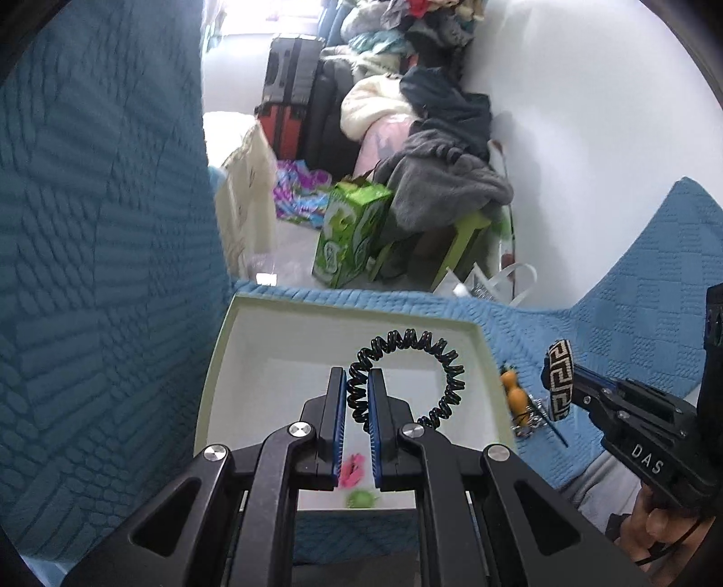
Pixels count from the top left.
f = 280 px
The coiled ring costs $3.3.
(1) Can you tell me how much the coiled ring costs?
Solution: It costs $3.3.
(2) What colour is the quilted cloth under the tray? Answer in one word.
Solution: Blue
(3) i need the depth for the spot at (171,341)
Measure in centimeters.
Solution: 19.4 centimetres
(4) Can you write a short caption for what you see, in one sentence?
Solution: A gripper reaches over a shallow tray with a coiled ring in it, with a pile of clothes in the background.
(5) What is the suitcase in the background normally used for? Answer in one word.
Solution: Travel
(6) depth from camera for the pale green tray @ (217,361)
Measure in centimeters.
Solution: 19.5 centimetres
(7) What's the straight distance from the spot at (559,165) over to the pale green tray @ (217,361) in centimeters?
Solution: 98.9 centimetres
